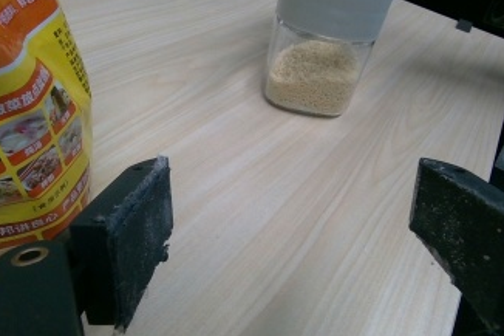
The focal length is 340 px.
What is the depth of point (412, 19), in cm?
48.8
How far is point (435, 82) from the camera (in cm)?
35.5
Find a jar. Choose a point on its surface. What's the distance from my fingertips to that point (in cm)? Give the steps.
Where the fingertips would meet: at (293, 175), depth ≈ 11.2 cm
Jar: at (334, 5), depth ≈ 20.6 cm
Ahead = object depth - fingertip depth = 20.6 - 11.2 = 9.4 cm
Right of the fingertips ≈ 3.5 cm
Down from the fingertips ≈ -9.9 cm
Straight-line distance = √(ahead² + right² + down²) = √(9.4² + 3.5² + (-9.9)²) = 14.1 cm
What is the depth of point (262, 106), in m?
0.27
